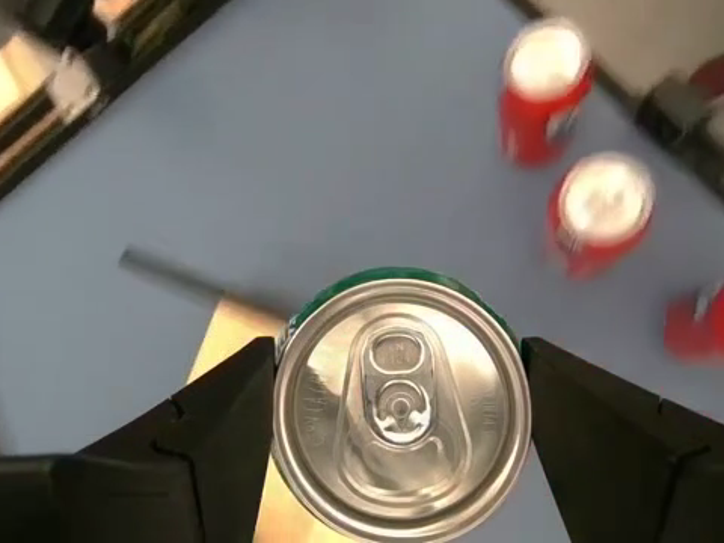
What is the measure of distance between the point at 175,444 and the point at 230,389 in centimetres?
1.8

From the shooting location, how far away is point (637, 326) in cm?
40.2

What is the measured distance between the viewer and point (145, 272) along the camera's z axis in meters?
0.53

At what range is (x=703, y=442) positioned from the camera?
2.43 inches

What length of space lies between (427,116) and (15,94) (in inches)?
21.17

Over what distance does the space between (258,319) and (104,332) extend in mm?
207

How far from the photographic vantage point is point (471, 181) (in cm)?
46.7

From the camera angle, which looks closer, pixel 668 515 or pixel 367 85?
pixel 668 515

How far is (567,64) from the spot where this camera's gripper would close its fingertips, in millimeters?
315

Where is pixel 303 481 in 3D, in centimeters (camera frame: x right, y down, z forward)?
(-1.1, 4.1, 9.4)

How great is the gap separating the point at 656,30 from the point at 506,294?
103.4cm

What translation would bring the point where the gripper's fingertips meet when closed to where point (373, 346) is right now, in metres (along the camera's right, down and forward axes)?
(-0.006, -0.005, -0.010)

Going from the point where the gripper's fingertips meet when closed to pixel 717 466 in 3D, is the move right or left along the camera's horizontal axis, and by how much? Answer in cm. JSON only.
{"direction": "right", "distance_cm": 3.2}

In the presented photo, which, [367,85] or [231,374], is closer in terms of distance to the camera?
[231,374]

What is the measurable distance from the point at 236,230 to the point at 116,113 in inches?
9.48

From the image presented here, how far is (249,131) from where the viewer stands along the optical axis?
1.781ft

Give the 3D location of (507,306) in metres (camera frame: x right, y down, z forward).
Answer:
(0.128, 0.031, 0.431)

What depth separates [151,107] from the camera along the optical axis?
58.7cm

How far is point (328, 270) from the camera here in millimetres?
481

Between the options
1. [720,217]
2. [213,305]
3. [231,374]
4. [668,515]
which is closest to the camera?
[668,515]

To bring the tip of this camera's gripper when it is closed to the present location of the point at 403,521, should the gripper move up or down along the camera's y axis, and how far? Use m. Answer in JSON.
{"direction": "down", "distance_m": 0.028}

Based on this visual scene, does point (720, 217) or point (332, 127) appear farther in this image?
point (332, 127)

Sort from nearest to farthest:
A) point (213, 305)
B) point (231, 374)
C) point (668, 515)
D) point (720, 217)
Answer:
point (668, 515) < point (231, 374) < point (720, 217) < point (213, 305)

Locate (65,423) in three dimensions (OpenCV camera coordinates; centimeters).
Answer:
(-31.9, 16.3, 51.4)

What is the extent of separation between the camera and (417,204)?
18.72 inches

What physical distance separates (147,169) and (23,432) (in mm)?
322

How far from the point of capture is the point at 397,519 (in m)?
0.09
